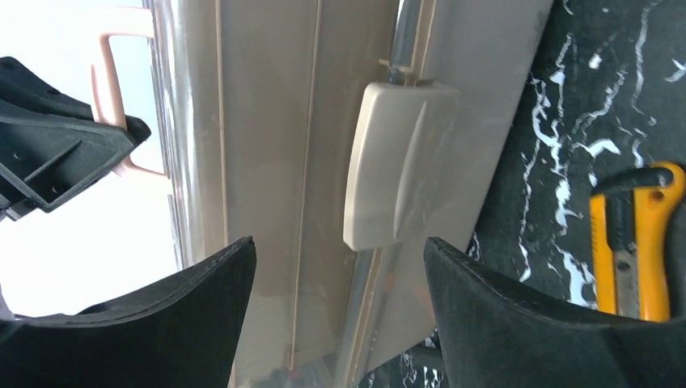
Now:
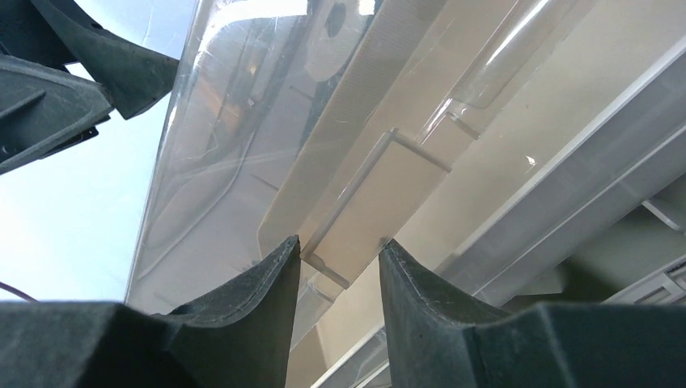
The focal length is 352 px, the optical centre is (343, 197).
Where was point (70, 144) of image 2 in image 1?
moved
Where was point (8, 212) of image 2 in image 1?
[35, 299]
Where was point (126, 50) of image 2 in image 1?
moved
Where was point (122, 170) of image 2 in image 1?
[115, 233]
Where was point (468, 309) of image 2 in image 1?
on the gripper
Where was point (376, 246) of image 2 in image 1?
moved
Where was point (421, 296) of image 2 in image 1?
on the gripper
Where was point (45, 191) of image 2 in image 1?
[58, 271]
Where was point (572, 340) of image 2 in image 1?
on the gripper
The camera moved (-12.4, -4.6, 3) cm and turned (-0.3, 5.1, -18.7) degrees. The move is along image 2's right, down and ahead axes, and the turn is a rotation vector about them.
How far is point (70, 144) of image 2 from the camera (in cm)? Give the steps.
Same point in image 1: it moved, so can't triangulate
Depth ≈ 20.2 cm
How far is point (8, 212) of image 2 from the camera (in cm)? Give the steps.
Same point in image 1: (35, 299)
Lens distortion: small
Without the rotation = (35, 299) rotated by (0.3, -5.1, 18.7) degrees = (-43, 187)
Disparity in x = -43 − 8 = -51 px
Pixels from centre = -43 − 343 = -386 px
Depth = (focal length × move right − pixels from centre × move ahead) ÷ disparity = (352 × (-12.4) − (-386) × 3) ÷ (-51) = (-4364.8 − (-1158)) ÷ (-51) = -3206.8 ÷ (-51) = 62.9 cm
